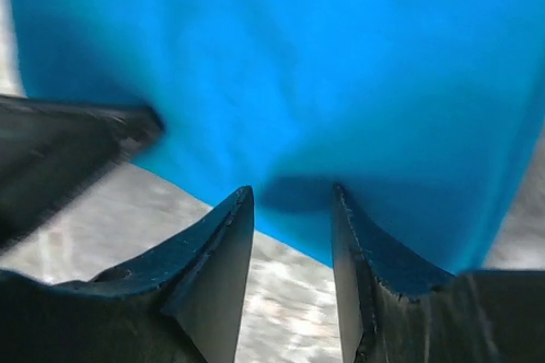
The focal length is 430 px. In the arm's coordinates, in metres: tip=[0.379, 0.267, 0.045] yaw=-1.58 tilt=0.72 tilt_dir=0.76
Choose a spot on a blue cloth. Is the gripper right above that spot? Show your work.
Blue cloth: at (374, 37)
Where the gripper would land: (317, 177)
Gap right in the picture ~ 0.022 m
Gap up in the picture ~ 0.054 m
Picture right, in the arm's axes = (cos(yaw), sin(yaw)) = (cos(-1.58), sin(-1.58)) = (-0.009, -1.000)
Picture up, in the arm's axes = (-sin(yaw), cos(yaw)) = (1.000, -0.009)
Move = gap right * picture right + gap up * picture up = 0.022 * (-0.009, -1.000) + 0.054 * (1.000, -0.009) = (0.054, -0.022) m
Goal = tip + move = (0.379, 0.267) + (0.054, -0.022) = (0.433, 0.245) m
Length of the move = sqrt(0.054**2 + (-0.022)**2) = 0.058 m
Lined up (within 0.02 m)? 0.058 >= 0.02, so no
